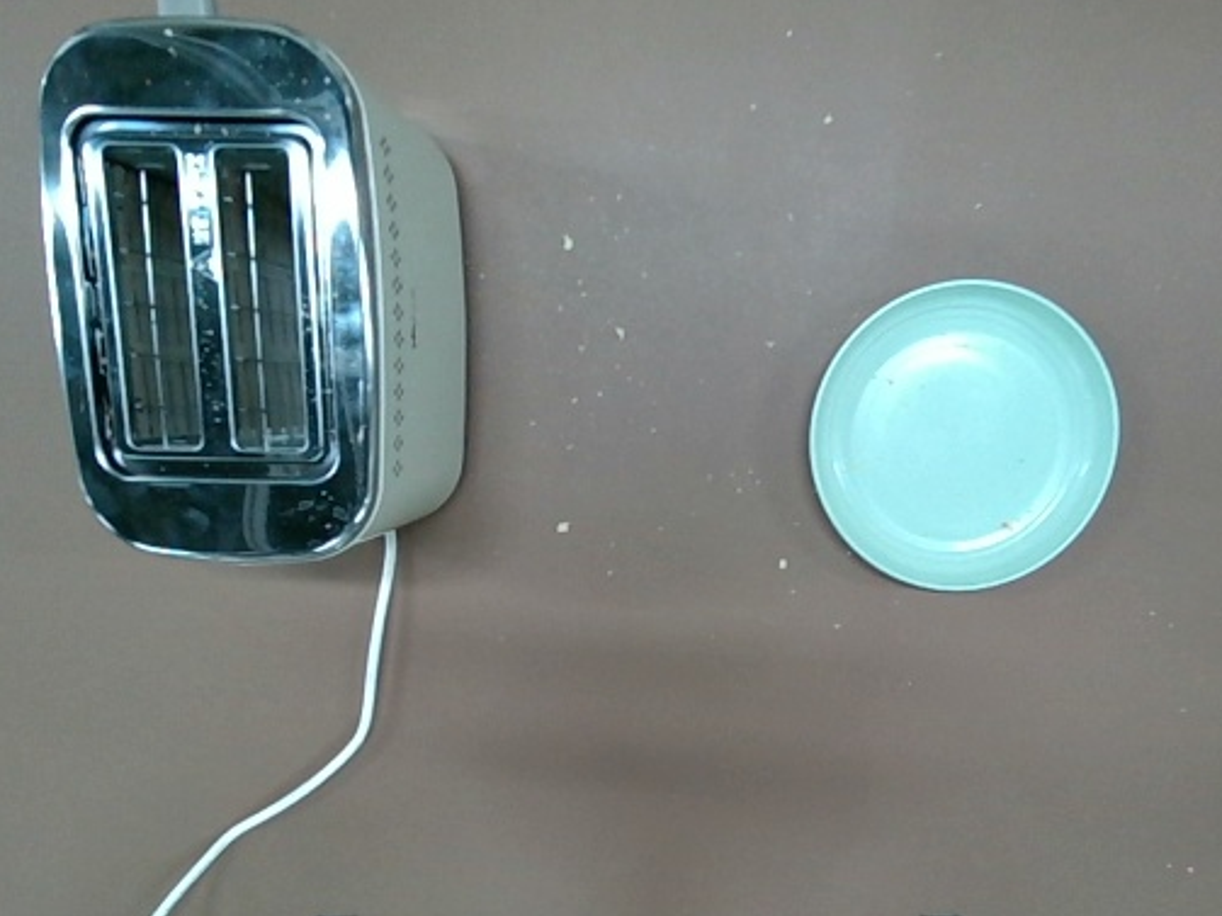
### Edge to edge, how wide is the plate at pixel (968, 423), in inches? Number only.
7.8

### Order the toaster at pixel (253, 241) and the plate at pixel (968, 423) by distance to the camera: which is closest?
toaster

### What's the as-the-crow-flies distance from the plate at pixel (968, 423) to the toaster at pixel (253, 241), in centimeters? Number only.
42.8

